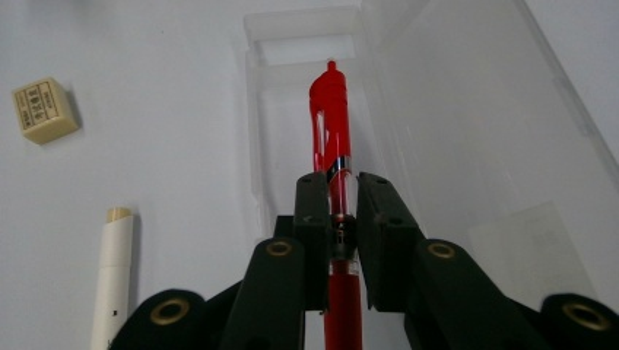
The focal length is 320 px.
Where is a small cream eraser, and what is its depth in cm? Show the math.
Position in the image: (40, 98)
Edge pixels: (32, 83), (53, 138)
Span in pixels = sqrt((53 - 32)^2 + (138 - 83)^2) = 59 px
Physical span: about 3.5 cm
Distance = focal length * physical span / span in pixels = 320 * 3.5 / 59 = 19.0 cm
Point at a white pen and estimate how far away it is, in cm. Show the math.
Position in the image: (117, 236)
Edge pixels: (99, 277), (129, 280)
Span in pixels = sqrt((129 - 99)^2 + (280 - 277)^2) = 30 px
Physical span: about 1.3 cm
Distance = focal length * physical span / span in pixels = 320 * 1.3 / 30 = 13.9 cm
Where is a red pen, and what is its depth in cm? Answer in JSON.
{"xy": [327, 91], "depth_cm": 11.3}
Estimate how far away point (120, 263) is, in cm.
14.4
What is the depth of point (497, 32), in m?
0.111
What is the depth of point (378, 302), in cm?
7.3
